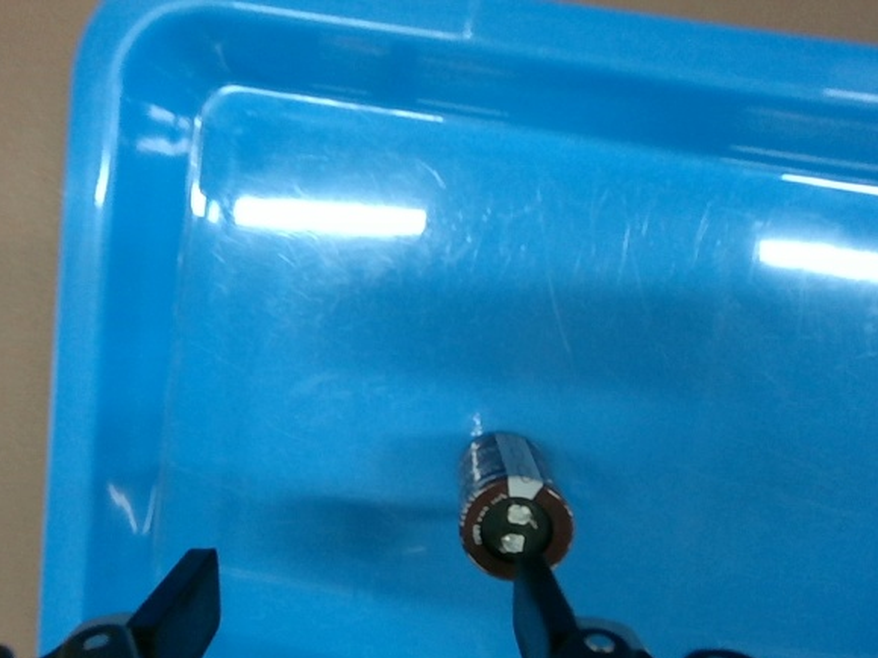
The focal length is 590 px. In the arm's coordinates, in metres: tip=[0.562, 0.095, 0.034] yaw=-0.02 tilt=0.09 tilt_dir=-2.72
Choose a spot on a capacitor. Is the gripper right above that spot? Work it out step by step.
Capacitor: at (516, 516)
Going straight down, the gripper lands at: (382, 533)
Gap right in the image ≈ 0.043 m
Gap up in the image ≈ 0.022 m
Image right, in the arm's axes = (cos(yaw), sin(yaw)) = (cos(-0.02), sin(-0.02)) = (1.000, -0.020)
Image up, in the arm's axes = (-sin(yaw), cos(yaw)) = (0.020, 1.000)
Move = gap right * image right + gap up * image up = 0.043 * (1.000, -0.020) + 0.022 * (0.020, 1.000) = (0.043, 0.021) m
Target = tip + move = (0.562, 0.095) + (0.043, 0.021) = (0.605, 0.116) m
Distance to move = sqrt(0.043^2 + 0.021^2) = 0.048 m
Lined up (within 0.02 m)? 0.048 >= 0.02, so no
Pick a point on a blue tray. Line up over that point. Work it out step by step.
Blue tray: at (375, 234)
Going straight down, the gripper lands at: (382, 533)
Gap right in the image ≈ 0.001 m
Gap up in the image ≈ 0.102 m
Image right, in the arm's axes = (cos(yaw), sin(yaw)) = (cos(-0.02), sin(-0.02)) = (1.000, -0.020)
Image up, in the arm's axes = (-sin(yaw), cos(yaw)) = (0.020, 1.000)
Move = gap right * image right + gap up * image up = 0.001 * (1.000, -0.020) + 0.102 * (0.020, 1.000) = (0.003, 0.102) m
Target = tip + move = (0.562, 0.095) + (0.003, 0.102) = (0.565, 0.197) m
Distance to move = sqrt(0.003^2 + 0.102^2) = 0.102 m
Lined up before moving (within 0.02 m)? 0.102 >= 0.02, so no
